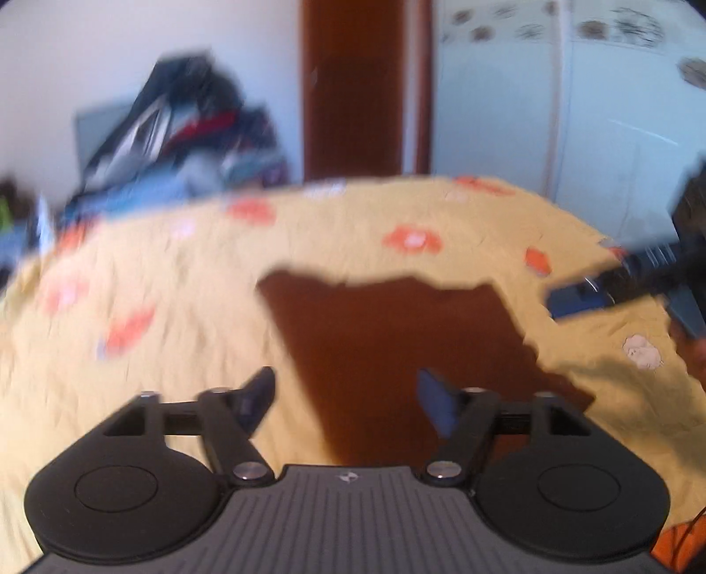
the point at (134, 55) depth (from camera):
1.50 metres
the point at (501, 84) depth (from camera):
1.02 metres
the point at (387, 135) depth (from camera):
2.63 metres
